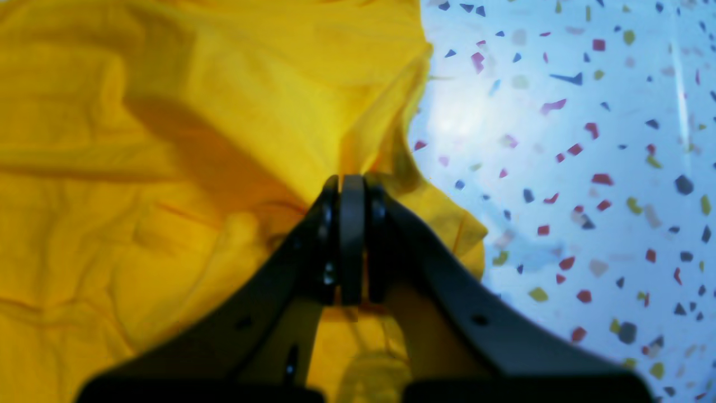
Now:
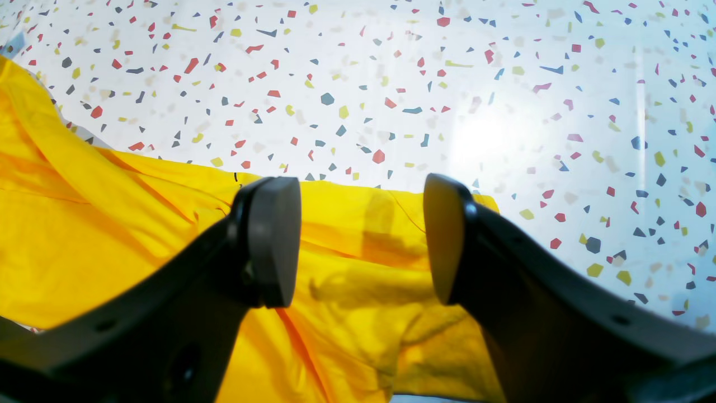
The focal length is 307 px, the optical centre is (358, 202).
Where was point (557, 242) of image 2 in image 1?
[581, 332]
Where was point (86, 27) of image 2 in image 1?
out of view
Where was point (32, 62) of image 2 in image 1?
out of view
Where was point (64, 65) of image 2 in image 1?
out of view
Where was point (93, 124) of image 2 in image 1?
out of view
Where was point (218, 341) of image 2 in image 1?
on the gripper
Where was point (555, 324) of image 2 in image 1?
on the gripper
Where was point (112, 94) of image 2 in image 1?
out of view
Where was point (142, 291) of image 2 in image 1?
on the gripper
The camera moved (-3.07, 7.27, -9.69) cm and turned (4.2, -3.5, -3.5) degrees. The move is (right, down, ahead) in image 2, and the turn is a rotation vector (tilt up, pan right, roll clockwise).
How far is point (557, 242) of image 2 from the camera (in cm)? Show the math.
In image 1: (581, 332)
Lens distortion: small
Without the rotation = (581, 332) rotated by (-4.2, 3.5, 3.5) degrees = (610, 382)
Parallax in y = 382 - 242 = 140 px
Pixels from centre = 382 - 202 = 180 px
Depth = (focal length * move down - pixels from centre * move ahead) / parallax = (307 * 7.27 - 180 * (-9.69)) / 140 = (2231.89 - (-1744.2)) / 140 = 3976.09 / 140 = 28.4 cm
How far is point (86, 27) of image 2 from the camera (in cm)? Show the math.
In image 1: out of view, so can't triangulate
Depth ~ 35.1 cm
